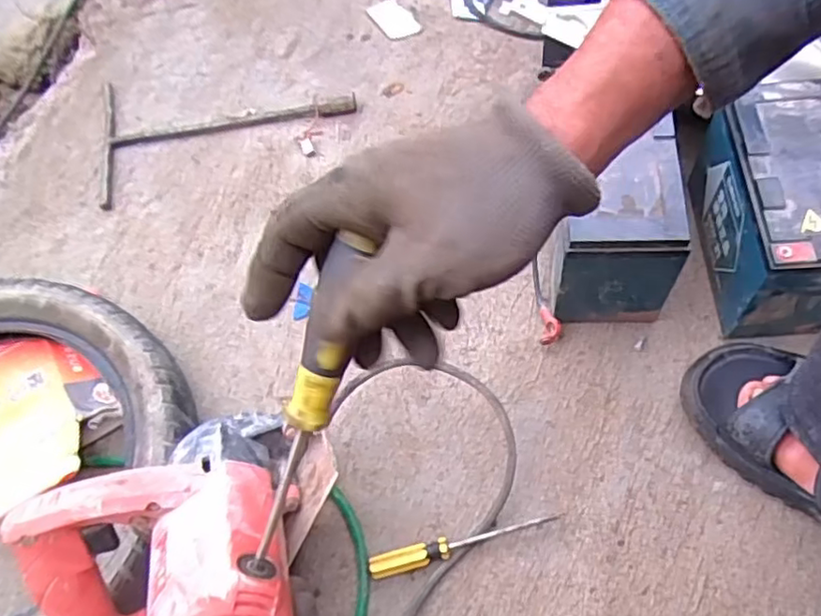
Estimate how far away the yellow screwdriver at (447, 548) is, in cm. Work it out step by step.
Edges: (368, 570), (557, 519)
Actual size across the view ≈ 16.4 cm
Size in the image = √((557 - 368)² + (570 - 519)²) = 196 px
Focal length ≈ 640 px
Distance = focal length × actual size / size in the image = 640 × 16.4 / 196 = 53.6 cm
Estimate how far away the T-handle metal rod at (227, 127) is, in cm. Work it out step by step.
Edges: (105, 98), (357, 111)
Actual size across the view ≈ 28.4 cm
Size in the image = √((357 - 105)² + (111 - 98)²) = 252 px
Distance = focal length × actual size / size in the image = 640 × 28.4 / 252 = 72.1 cm
